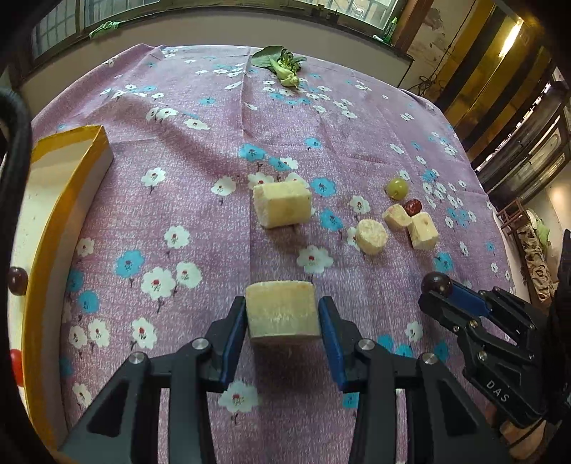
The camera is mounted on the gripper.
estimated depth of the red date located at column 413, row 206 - 19.9 cm
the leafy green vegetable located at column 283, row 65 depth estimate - 29.7 cm
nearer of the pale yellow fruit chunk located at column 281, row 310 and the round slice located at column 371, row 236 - The pale yellow fruit chunk
